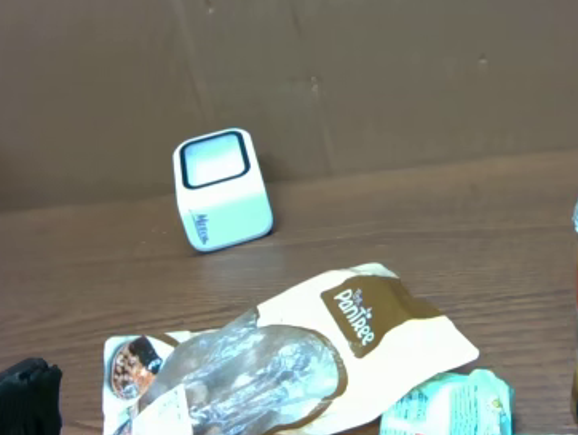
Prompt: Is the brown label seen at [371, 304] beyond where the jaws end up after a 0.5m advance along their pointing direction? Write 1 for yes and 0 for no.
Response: 0

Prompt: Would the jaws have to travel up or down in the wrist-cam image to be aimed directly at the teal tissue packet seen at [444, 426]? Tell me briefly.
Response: Down from the camera's view.

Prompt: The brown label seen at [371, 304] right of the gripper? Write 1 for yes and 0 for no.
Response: 1

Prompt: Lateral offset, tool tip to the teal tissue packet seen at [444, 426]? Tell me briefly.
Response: Something like 0.057m right.

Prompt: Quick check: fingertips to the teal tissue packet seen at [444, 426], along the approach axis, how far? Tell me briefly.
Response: 0.120m.

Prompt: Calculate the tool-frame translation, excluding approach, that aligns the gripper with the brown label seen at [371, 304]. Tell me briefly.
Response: Shift 0.025m right and 0.139m down.

